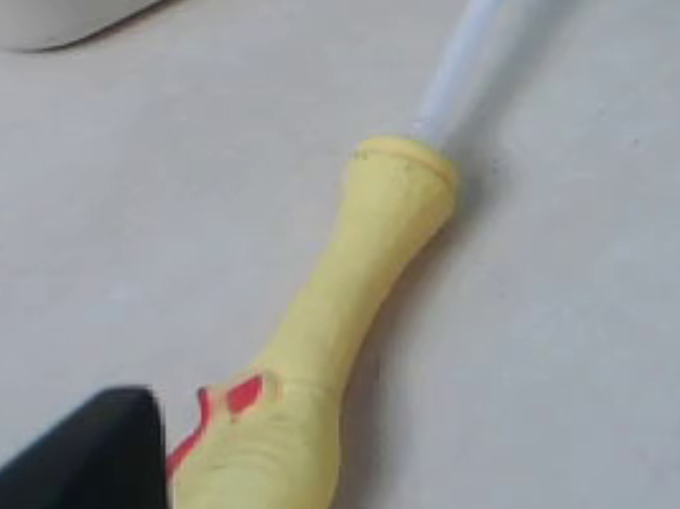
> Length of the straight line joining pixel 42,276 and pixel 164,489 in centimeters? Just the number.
35.9
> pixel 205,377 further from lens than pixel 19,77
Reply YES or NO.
NO
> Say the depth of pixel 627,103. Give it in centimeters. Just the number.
46.6
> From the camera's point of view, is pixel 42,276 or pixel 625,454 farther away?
pixel 42,276
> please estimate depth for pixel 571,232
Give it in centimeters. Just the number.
44.0
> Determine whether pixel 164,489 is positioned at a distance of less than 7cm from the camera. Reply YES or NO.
NO
